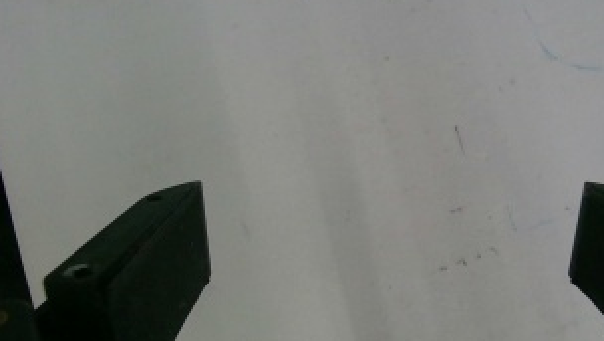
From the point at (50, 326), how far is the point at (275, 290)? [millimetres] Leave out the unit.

166

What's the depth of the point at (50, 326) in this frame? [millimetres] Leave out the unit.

66

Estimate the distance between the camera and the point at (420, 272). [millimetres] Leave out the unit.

222

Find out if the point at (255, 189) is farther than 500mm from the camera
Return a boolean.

False

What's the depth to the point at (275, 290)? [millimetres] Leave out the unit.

225

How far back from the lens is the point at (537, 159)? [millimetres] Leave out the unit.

226

